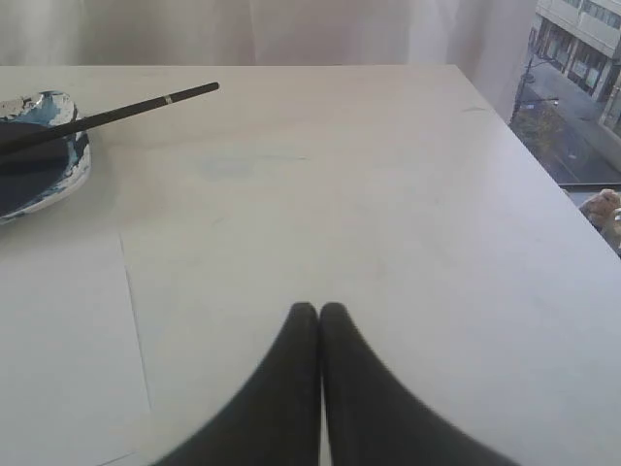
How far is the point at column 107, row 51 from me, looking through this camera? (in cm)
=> 75.1
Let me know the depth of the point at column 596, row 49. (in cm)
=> 205.3
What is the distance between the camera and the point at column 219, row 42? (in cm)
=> 75.7
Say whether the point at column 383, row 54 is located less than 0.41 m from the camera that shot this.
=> No.
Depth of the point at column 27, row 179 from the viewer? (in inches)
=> 17.2
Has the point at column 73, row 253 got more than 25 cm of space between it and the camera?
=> Yes.
